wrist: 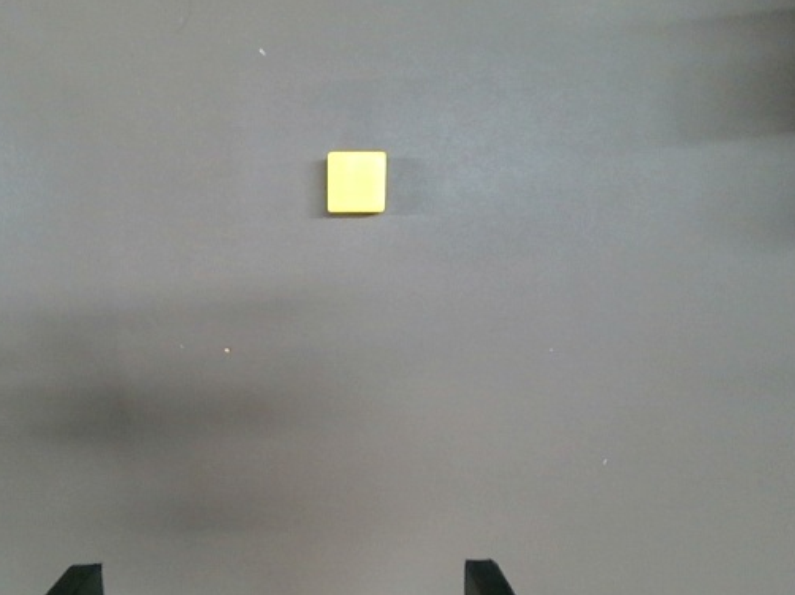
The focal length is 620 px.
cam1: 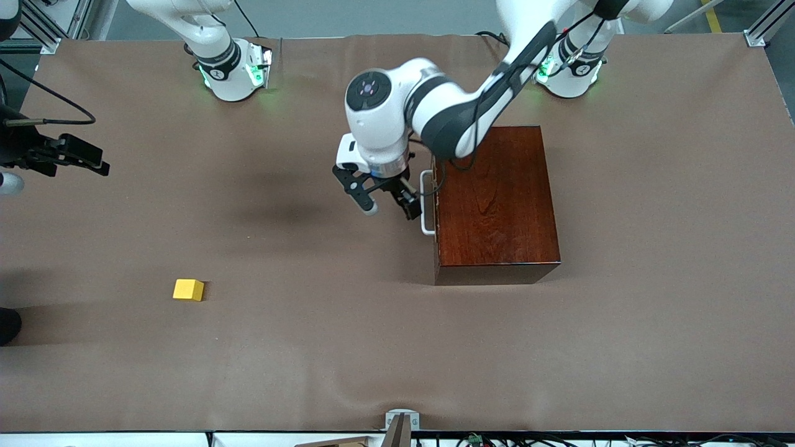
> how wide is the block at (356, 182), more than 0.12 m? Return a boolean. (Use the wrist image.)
False
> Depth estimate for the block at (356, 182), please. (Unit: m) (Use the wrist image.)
0.52
